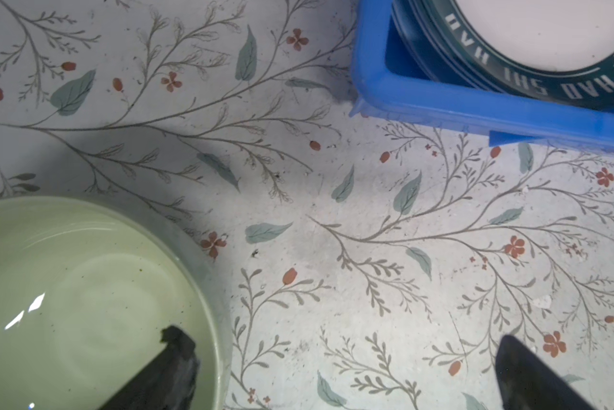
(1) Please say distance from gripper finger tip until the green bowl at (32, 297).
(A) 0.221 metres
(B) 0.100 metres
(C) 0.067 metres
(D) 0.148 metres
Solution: A
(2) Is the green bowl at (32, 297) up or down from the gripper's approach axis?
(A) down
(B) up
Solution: A
